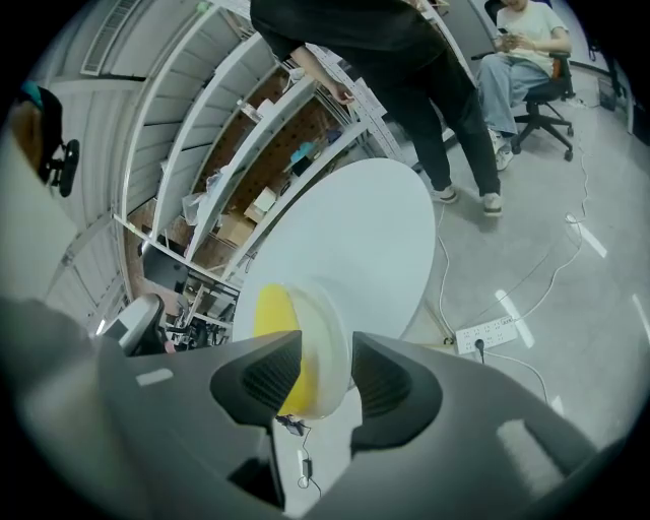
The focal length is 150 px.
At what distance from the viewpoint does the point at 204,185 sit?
1268mm

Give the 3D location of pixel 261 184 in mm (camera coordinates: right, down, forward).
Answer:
(-665, -750, 1394)

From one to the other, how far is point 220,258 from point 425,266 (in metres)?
2.373

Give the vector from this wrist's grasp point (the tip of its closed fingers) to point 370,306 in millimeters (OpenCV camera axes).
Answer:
(43, -13, 18)

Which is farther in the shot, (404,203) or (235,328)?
(235,328)

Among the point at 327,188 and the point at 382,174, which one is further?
the point at 327,188

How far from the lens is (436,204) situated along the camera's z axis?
2.540 feet

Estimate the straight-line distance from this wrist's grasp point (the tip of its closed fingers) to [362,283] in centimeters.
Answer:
6.0

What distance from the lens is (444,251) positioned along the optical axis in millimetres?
630

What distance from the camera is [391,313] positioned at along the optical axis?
0.353ft

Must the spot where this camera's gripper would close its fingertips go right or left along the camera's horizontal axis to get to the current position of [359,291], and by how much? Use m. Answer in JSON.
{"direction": "right", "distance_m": 0.036}

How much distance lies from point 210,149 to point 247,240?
94.5 cm

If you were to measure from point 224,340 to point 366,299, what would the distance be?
282.3cm

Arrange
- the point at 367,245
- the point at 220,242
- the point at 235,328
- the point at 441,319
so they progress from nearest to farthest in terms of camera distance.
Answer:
the point at 367,245 → the point at 235,328 → the point at 441,319 → the point at 220,242

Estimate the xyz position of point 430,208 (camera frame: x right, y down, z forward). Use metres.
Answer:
(0.091, -0.044, 0.119)

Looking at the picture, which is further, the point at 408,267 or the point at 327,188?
the point at 327,188

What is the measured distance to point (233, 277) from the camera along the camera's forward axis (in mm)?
1986

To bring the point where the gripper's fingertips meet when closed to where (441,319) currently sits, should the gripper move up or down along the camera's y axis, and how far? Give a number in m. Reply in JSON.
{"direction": "down", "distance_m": 0.195}

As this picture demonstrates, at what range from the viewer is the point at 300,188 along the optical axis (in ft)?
3.119

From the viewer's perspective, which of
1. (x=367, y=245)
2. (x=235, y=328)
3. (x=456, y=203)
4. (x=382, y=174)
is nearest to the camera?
(x=367, y=245)

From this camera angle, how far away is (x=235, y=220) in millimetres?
1059

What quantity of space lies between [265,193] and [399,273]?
3.702 ft

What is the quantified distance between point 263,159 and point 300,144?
37.1 centimetres

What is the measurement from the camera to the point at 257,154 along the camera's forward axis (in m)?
1.155

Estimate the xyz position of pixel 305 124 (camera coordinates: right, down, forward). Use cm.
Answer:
(-19.5, -117.5, 108.6)

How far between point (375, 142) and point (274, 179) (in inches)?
39.91

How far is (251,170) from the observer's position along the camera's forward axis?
127.7cm
